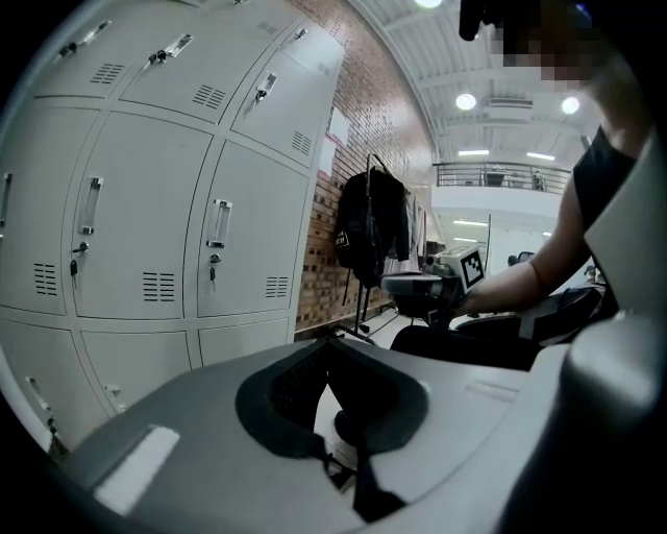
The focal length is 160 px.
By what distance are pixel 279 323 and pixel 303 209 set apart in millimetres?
363

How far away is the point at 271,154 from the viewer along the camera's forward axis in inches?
14.00

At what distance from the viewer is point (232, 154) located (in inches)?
11.28

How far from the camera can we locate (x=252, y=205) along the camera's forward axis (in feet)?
1.148

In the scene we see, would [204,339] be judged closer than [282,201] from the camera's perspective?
Yes

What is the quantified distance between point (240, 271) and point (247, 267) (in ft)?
0.069

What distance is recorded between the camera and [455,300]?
0.742ft

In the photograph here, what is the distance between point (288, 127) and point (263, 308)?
536 millimetres

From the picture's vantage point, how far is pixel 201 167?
244 millimetres

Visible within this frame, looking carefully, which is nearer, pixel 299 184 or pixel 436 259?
pixel 436 259

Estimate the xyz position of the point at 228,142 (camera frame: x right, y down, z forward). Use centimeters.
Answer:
(-24.6, -29.0, 27.0)

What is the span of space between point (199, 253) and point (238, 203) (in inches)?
5.63

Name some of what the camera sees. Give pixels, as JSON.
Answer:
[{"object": "black bag", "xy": [370, 224]}]

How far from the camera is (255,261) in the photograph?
37.7cm

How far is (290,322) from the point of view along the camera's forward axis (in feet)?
1.594

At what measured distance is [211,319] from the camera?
304 mm

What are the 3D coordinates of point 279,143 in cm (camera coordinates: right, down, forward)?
(-15.3, -34.7, 36.5)
